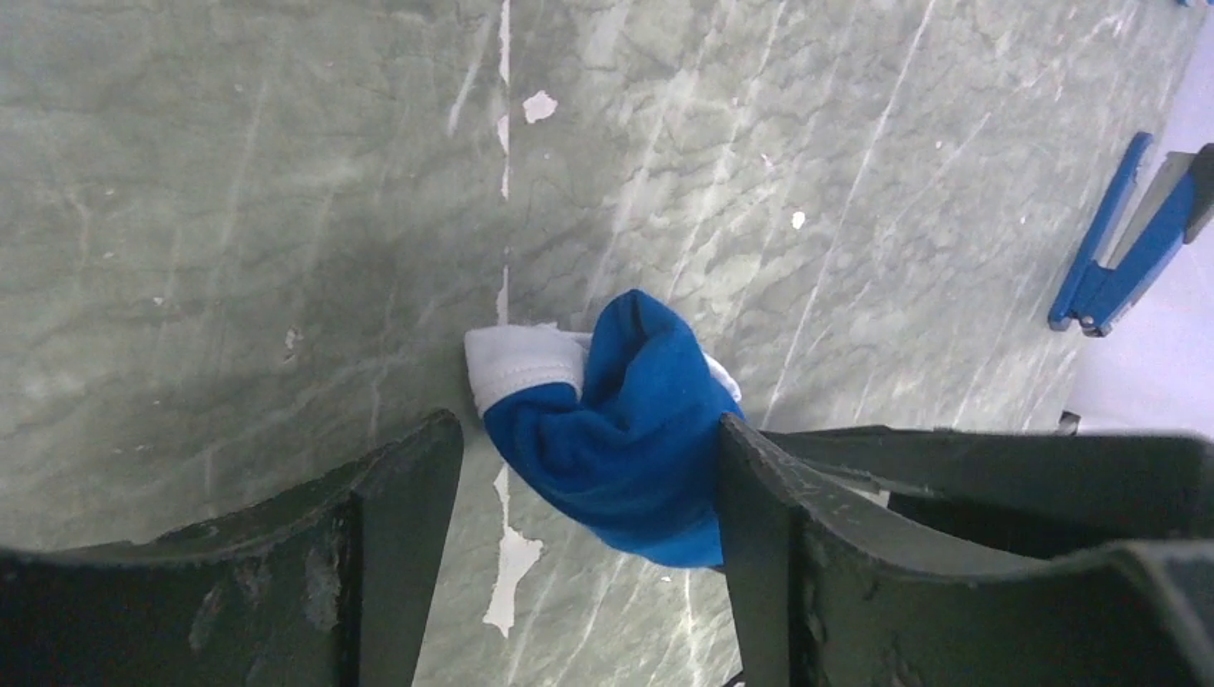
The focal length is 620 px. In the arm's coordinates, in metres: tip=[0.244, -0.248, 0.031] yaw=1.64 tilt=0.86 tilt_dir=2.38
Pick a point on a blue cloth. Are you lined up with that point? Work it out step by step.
Blue cloth: pixel (609, 450)
Spot straight below the gripper: (580, 419)
Error right in the image ≈ -0.005 m, after correcting for the viewing angle (in raw pixels, the point is right of the landing spot)
Error up in the image ≈ 0.001 m
Image right, in the arm's axes = (cos(yaw), sin(yaw)) = (cos(1.64), sin(1.64)) = (-0.069, 0.998)
Image up, in the arm's axes = (-sin(yaw), cos(yaw)) = (-0.998, -0.069)
Move = error right * image right + error up * image up = -0.005 * (-0.069, 0.998) + 0.001 * (-0.998, -0.069) = (-0.001, -0.005) m
Target = tip + move = (0.244, -0.248) + (-0.001, -0.005) = (0.243, -0.253) m
Distance to move = sqrt((-0.001)^2 + (-0.005)^2) = 0.005 m
Lined up (within 0.02 m)? 0.005 < 0.02, so yes
